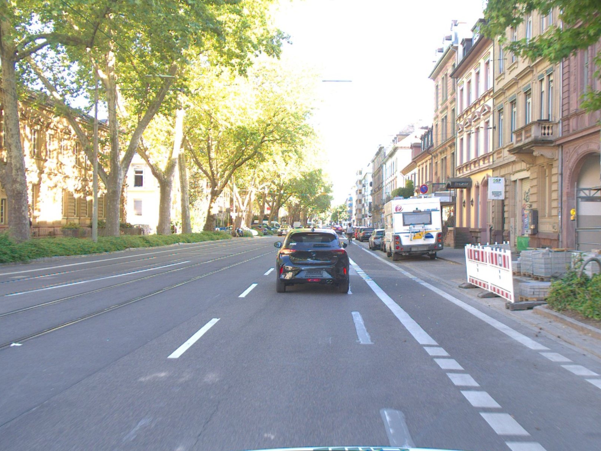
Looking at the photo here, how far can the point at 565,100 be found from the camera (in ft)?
76.6

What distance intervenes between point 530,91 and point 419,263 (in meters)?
9.69

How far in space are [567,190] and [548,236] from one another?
270 centimetres

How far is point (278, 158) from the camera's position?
6484 cm

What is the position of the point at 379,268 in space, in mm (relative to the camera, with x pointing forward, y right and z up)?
(22993, 3034, -1556)

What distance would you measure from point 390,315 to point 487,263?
477cm

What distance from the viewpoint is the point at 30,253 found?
81.0 ft

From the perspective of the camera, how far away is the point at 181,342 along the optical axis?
816cm

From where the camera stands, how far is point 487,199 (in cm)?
3728

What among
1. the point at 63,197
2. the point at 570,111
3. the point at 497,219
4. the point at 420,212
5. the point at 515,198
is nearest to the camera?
the point at 570,111

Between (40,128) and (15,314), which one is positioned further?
(40,128)

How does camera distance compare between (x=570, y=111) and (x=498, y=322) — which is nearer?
(x=498, y=322)

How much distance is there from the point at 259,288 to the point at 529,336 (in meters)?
7.54

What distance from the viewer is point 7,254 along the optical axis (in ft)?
76.5

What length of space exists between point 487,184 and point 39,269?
2630cm

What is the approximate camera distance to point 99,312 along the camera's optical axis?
1096 cm

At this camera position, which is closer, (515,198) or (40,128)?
(515,198)

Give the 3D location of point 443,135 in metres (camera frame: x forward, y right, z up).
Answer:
(51.39, 12.25, 7.31)

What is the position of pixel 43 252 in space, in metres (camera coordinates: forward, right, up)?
(25.82, -10.68, -1.07)

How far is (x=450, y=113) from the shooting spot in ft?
157

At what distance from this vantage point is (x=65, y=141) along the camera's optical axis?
177 ft

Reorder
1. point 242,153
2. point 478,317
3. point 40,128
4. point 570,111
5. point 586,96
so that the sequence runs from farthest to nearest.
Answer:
point 242,153
point 40,128
point 570,111
point 478,317
point 586,96

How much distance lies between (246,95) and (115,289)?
4108cm
